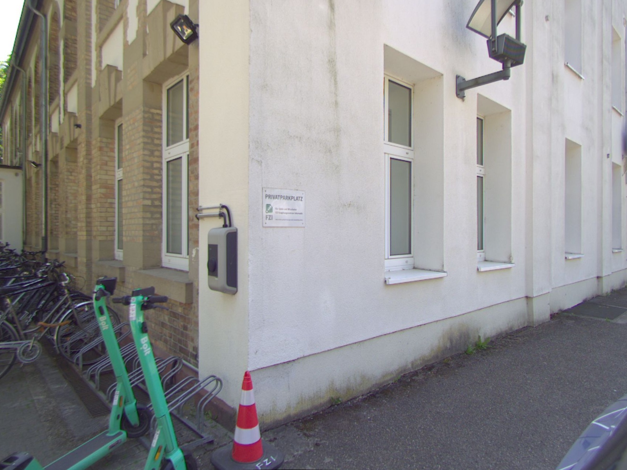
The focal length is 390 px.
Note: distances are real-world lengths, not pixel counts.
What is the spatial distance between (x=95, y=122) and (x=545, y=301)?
8.06 meters

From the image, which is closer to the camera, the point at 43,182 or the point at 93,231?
the point at 93,231

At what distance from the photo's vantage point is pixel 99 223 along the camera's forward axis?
6.25 metres

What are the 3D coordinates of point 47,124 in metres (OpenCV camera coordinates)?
(-7.21, -2.89, 10.12)

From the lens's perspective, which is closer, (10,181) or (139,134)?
(139,134)

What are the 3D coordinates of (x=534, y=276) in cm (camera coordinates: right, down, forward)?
(350, 63, 641)

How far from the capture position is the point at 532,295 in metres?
6.41

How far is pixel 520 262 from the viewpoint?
6149mm

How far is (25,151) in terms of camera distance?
540 inches

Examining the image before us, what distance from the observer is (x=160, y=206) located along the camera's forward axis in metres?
4.86

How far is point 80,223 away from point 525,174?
25.0 feet

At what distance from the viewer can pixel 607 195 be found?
948cm

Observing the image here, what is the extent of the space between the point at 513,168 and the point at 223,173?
4802 mm

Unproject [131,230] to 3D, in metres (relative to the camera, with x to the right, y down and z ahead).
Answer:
(-2.42, -0.06, 5.04)

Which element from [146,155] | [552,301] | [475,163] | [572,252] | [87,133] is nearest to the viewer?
[146,155]

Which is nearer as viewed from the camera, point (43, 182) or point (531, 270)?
point (531, 270)

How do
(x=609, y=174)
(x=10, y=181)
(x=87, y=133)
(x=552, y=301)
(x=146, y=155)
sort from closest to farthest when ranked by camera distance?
1. (x=146, y=155)
2. (x=87, y=133)
3. (x=552, y=301)
4. (x=609, y=174)
5. (x=10, y=181)

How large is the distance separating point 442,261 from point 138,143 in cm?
401

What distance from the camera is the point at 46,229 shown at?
33.4 ft

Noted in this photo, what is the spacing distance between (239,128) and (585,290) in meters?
8.82

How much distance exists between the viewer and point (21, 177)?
1373 cm

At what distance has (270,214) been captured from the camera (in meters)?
2.93

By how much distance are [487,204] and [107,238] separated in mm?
6219
